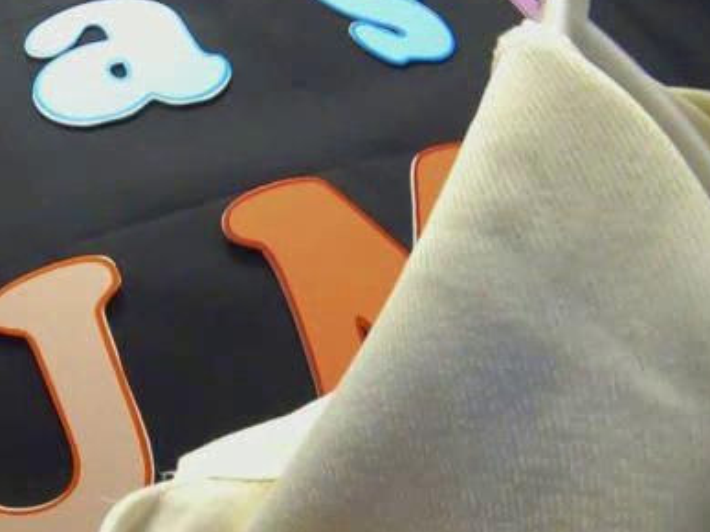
> Can you tell how far point 320,186 is from the camera?
60.9 cm.
> Give me the range from the camera to point 378,277.
It's about 60.2 cm away.
> the depth at point 166,281?
Depth: 54.3 cm.
> camera to point 96,430 distance pls
Close to 46.8 cm.
> what's the real distance point 320,186 to point 378,277
Just about 11.9 cm.
> Need depth of point 138,277 from the camera.
The camera is 53.5 cm from point 138,277.
